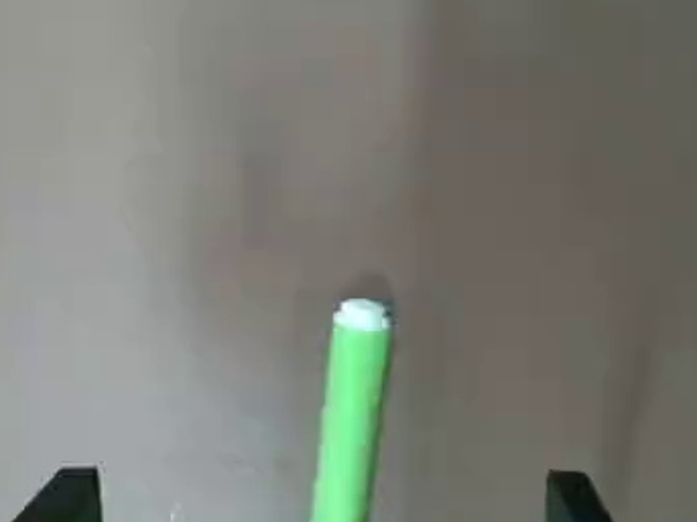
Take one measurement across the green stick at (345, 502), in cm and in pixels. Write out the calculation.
True size ≈ 1.5 cm
Opposite edges: (314, 499), (370, 506)
Size in pixels = √((370 − 314)² + (506 − 499)²) = 56 px
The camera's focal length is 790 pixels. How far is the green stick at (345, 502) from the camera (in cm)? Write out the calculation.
Depth = focal length × true size / size in pixels = 790 × 1.5 / 56 = 21.2 cm
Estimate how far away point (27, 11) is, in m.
0.186
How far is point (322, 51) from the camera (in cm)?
18.4
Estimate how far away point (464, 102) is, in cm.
18.5
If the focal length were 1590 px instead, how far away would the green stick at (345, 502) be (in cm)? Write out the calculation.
Depth = focal length × true size / size in pixels = 1590 × 1.5 / 56 = 42.6 cm
